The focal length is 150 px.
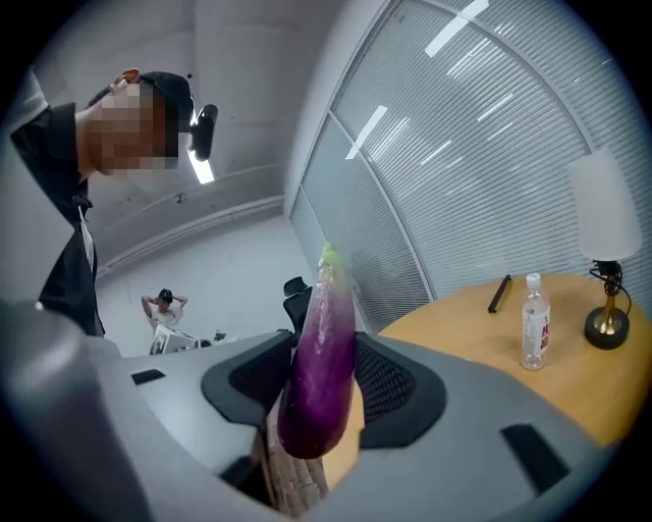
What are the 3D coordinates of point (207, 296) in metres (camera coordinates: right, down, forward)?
(-2.201, 0.700, 2.435)

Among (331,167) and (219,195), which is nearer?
(331,167)

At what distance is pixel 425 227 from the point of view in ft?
2.804

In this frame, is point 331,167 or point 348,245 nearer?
point 331,167

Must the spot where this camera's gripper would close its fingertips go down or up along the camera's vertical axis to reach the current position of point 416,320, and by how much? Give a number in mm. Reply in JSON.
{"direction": "down", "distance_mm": 255}

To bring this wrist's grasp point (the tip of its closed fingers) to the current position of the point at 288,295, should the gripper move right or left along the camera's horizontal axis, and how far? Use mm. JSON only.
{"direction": "left", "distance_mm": 441}

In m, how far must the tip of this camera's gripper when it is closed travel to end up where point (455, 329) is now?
0.648

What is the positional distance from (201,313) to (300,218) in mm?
2550

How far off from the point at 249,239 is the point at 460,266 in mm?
3202

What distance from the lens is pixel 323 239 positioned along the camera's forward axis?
209.8 centimetres

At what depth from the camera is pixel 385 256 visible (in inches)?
48.98

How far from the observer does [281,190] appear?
2.761 m

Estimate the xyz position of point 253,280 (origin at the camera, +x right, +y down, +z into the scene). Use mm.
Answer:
(-1359, 418, 2750)

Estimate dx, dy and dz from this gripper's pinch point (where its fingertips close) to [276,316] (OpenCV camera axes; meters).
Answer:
(-0.900, 1.033, 2.618)

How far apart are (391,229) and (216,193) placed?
313.7cm

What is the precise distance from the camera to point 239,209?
7.916 ft

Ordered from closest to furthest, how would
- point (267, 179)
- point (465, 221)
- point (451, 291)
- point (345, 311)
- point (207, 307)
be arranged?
point (345, 311) < point (465, 221) < point (451, 291) < point (207, 307) < point (267, 179)

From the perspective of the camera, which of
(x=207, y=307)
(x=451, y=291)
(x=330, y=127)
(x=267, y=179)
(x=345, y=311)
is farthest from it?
(x=267, y=179)

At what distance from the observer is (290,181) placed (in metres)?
2.269

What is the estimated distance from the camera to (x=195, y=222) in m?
2.091

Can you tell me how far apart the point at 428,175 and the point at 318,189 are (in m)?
1.282

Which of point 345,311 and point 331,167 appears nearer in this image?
point 345,311

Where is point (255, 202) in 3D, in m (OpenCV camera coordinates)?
(-1.248, -1.013, 2.533)

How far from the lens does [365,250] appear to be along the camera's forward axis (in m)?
1.445

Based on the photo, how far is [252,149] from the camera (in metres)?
2.258

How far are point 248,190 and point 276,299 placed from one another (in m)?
2.251

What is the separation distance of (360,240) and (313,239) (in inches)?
42.38
